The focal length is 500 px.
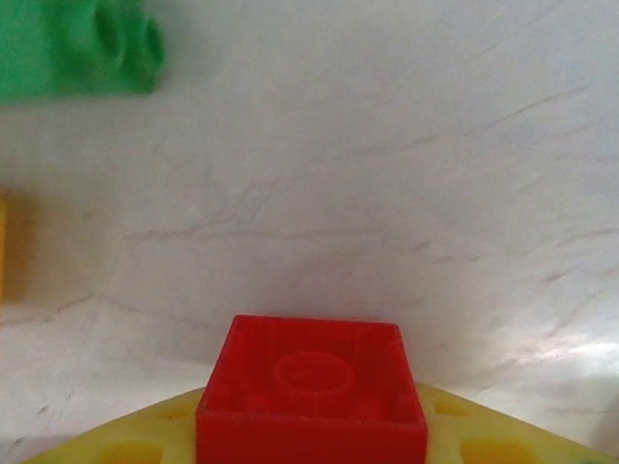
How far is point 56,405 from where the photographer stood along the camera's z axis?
11.3 centimetres

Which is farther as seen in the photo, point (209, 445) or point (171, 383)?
point (171, 383)

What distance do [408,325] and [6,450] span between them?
10.0 cm

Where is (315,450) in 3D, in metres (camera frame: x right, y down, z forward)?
(0.001, 0.029, 0.065)

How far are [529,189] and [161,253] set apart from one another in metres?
0.071

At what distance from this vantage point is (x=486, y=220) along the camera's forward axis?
9.2 cm

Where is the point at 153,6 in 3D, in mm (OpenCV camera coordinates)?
(-28, -40, 87)

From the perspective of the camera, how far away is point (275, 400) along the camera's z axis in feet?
0.249

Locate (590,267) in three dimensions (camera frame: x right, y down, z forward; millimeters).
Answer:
(52, 7, 92)

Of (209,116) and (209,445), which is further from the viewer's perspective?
(209,116)

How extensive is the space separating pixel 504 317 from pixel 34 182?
9.7 cm

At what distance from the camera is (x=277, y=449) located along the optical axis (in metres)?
0.066

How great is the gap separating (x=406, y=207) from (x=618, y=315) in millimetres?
45

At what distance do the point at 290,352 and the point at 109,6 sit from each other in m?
0.061

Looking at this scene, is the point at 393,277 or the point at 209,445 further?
the point at 393,277

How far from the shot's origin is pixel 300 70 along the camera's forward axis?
88 mm

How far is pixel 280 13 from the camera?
8.6cm

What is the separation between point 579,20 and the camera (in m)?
0.081

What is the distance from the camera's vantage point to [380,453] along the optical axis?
0.065m

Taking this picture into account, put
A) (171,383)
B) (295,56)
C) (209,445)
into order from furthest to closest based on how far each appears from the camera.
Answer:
(171,383) > (295,56) > (209,445)

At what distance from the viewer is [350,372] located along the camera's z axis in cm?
7.9

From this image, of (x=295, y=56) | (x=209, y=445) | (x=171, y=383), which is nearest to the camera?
(x=209, y=445)
